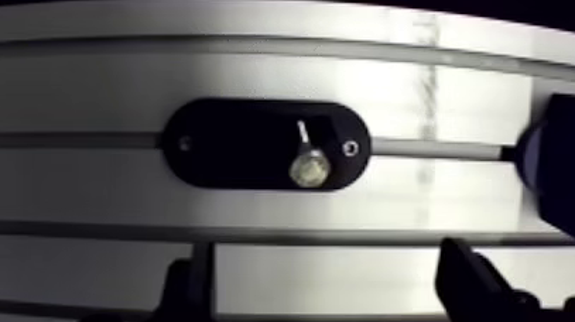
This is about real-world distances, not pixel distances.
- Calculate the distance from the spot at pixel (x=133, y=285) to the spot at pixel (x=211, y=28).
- Roughly 14 centimetres in a straight line.
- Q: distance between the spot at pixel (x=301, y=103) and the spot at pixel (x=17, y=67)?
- Estimated: 15 centimetres.
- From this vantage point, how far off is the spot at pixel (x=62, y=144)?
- 27 centimetres.
